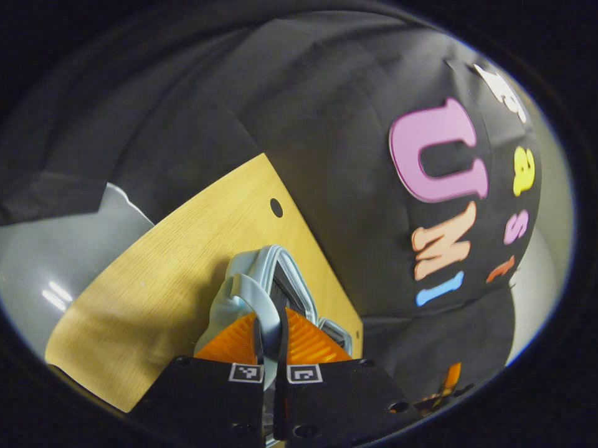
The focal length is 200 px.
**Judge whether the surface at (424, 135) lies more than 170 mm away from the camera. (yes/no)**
Yes

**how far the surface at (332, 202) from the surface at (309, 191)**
Approx. 79 mm

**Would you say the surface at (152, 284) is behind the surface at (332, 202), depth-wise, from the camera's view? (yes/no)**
No

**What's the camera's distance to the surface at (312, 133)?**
Approx. 472 mm

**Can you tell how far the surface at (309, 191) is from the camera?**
Approx. 579 mm

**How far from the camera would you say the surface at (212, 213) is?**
Approx. 285 mm

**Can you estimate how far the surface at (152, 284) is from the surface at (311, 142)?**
Approx. 495 mm

